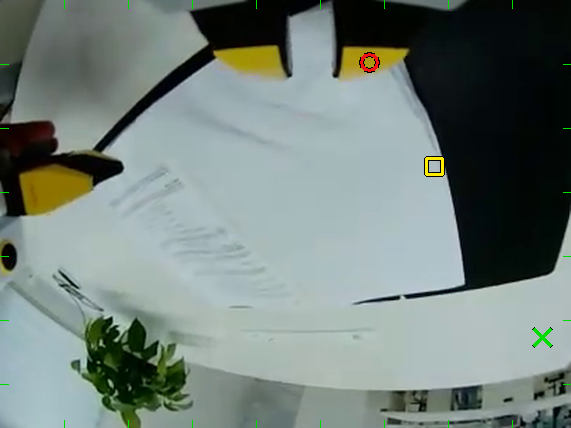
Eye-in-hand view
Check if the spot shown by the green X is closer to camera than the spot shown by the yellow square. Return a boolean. False
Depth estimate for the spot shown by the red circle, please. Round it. 9 cm.
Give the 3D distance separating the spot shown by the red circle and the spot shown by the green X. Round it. 57 cm.
